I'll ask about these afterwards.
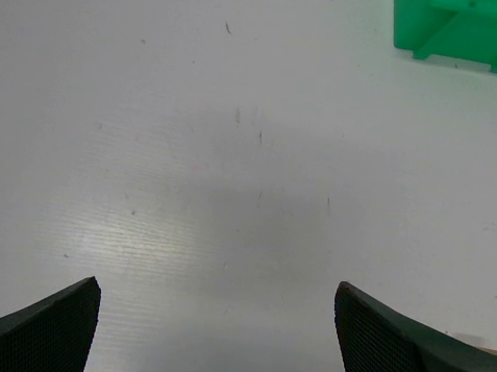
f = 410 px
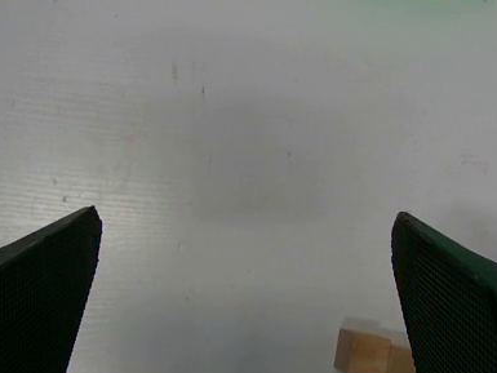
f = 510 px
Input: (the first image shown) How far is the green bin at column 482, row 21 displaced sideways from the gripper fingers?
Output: right: 22.4 cm
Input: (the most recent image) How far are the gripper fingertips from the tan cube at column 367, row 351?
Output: 26.4 cm
